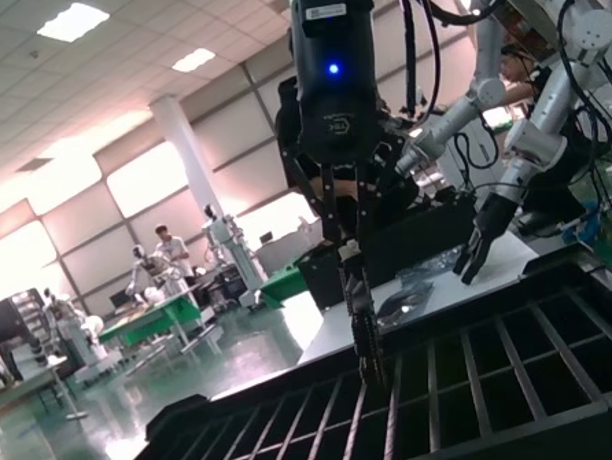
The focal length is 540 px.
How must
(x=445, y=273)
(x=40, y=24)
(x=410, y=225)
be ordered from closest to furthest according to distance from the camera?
(x=445, y=273) → (x=410, y=225) → (x=40, y=24)

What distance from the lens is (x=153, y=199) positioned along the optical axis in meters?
7.83

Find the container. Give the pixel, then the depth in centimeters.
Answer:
(391, 419), 47.4 centimeters

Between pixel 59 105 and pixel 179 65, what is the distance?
1.65m

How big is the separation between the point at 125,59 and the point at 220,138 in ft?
6.23

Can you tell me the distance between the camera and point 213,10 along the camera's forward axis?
6.45 m

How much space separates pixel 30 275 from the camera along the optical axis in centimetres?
770.8

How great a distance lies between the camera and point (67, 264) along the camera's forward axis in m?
7.81

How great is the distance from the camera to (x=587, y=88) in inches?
50.30

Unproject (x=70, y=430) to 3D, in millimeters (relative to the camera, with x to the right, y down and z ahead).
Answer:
(-2219, 1885, 4835)

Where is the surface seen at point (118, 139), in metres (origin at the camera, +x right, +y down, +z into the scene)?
(-2.797, -1.348, 7.980)

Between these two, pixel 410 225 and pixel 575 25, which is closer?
pixel 575 25

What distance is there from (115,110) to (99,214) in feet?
5.06

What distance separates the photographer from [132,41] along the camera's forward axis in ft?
20.09

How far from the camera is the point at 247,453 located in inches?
22.32

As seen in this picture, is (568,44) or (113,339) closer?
(568,44)

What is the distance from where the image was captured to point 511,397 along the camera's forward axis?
447 millimetres

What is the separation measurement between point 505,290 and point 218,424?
392mm
